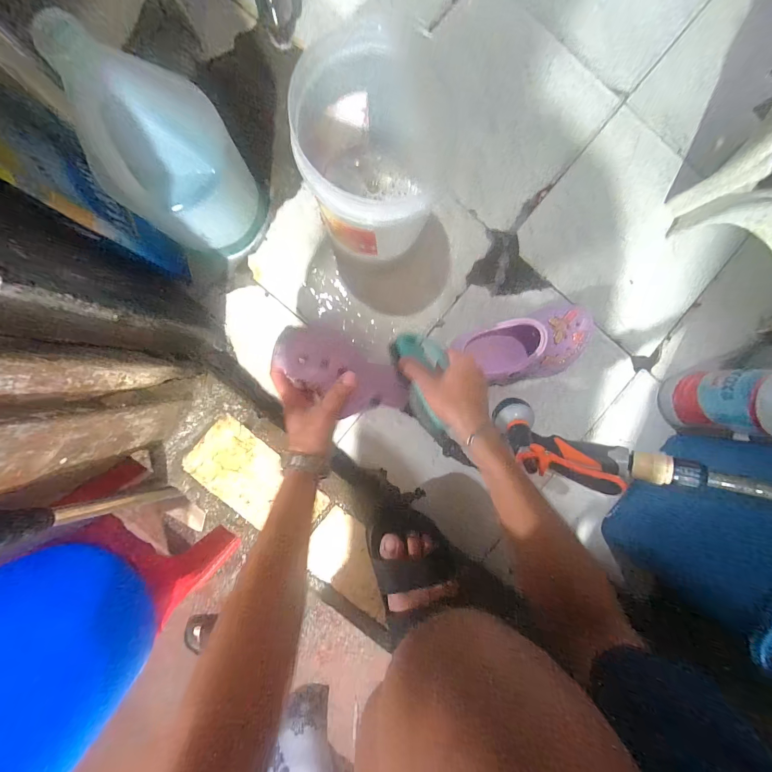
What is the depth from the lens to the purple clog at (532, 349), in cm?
50.6
